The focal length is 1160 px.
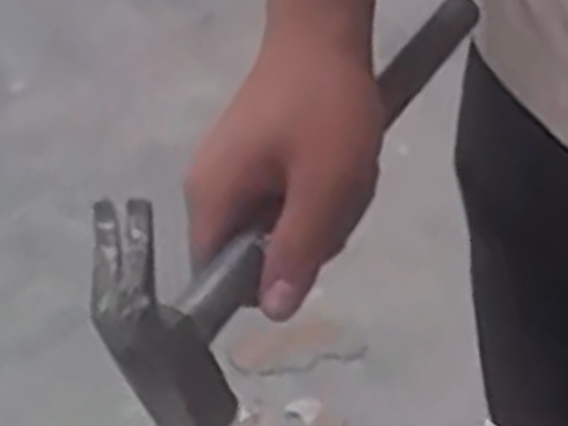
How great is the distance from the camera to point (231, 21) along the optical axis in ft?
7.654

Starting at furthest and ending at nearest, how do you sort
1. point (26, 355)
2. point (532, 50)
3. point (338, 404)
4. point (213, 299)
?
1. point (26, 355)
2. point (338, 404)
3. point (532, 50)
4. point (213, 299)

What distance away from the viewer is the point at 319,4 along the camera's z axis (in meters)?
0.502

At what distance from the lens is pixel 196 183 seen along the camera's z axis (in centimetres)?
50.4

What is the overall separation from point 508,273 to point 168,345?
13.49 inches

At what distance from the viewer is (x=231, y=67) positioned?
230.5cm

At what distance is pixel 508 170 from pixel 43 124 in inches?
62.15

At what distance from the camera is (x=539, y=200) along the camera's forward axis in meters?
0.677

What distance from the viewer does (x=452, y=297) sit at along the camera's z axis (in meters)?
1.538

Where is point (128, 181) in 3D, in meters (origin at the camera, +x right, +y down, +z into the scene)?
(-0.276, -0.056, 2.076)

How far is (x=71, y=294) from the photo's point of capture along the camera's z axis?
1782 millimetres

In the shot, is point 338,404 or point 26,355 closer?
point 338,404

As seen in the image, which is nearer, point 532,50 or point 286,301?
point 286,301

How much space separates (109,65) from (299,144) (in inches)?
71.53

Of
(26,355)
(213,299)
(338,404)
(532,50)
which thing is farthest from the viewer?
(26,355)

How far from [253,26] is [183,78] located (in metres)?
0.202

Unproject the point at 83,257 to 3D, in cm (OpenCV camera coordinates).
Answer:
(-31.6, 7.0, 185.9)

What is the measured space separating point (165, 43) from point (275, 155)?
1.831m

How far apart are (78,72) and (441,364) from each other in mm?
1094

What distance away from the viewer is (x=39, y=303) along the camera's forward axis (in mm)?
1772

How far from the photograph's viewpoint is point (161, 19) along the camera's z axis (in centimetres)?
230.0

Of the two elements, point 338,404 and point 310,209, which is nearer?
point 310,209

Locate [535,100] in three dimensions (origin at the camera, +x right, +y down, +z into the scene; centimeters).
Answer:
(13.7, -6.1, 62.6)
